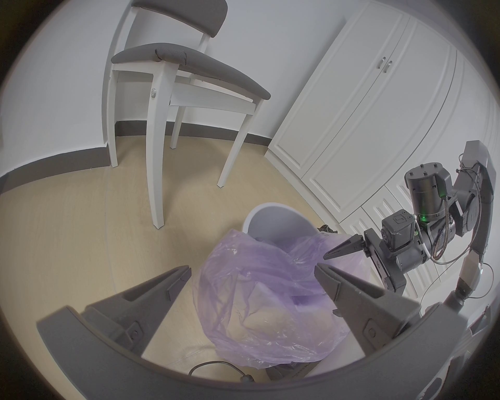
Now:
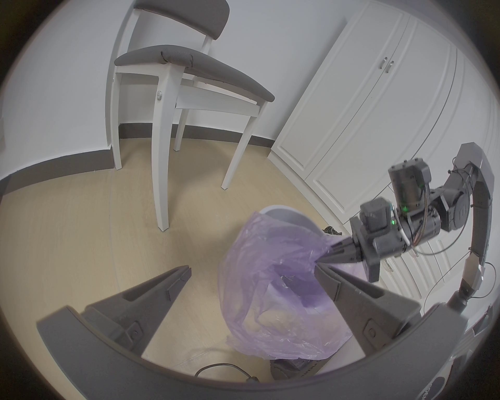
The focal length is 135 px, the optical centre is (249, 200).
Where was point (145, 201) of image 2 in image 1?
[140, 199]
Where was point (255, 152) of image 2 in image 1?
[252, 150]
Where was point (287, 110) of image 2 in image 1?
[284, 109]
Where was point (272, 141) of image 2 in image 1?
[269, 140]
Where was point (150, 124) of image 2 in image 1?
[145, 122]
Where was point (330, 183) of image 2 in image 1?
[326, 182]
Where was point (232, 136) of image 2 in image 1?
[228, 134]
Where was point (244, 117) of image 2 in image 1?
[240, 115]
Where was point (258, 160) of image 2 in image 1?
[255, 159]
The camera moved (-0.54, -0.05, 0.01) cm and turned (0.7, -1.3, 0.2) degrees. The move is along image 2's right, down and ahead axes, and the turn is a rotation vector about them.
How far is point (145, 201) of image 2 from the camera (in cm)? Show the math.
Same point in image 1: (140, 199)
Lens distortion: too large to triangulate
Depth ~ 40.9 cm
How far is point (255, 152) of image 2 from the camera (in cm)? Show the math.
Same point in image 1: (252, 150)
Lens distortion: small
Corrected for the turn = (252, 150) rotated by (-0.7, 1.3, -0.2) degrees = (255, 152)
Disparity in x = 255 - 255 = 0 px, too small to triangulate
Depth ~ 111.6 cm
